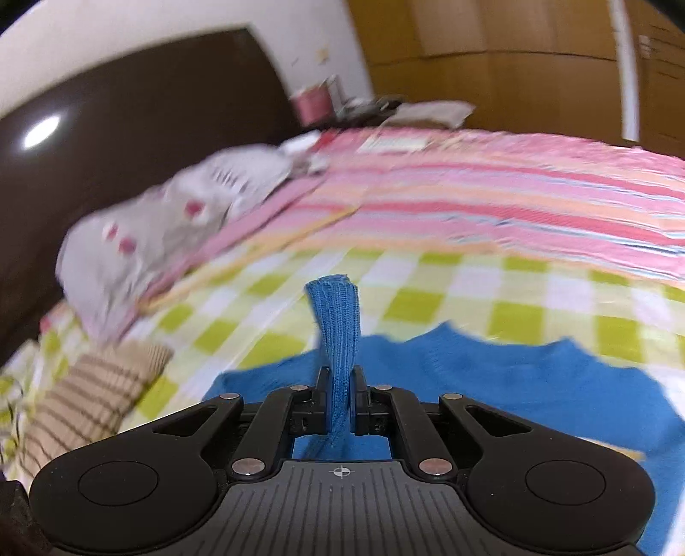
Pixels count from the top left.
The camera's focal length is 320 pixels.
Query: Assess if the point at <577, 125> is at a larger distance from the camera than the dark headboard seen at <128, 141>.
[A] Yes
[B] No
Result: [A]
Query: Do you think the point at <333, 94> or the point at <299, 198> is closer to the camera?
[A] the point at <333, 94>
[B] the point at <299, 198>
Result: [B]
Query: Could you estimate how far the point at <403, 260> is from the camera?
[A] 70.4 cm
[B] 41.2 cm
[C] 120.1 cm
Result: [B]
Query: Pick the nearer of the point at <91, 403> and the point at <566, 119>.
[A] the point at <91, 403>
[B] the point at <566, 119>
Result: [A]
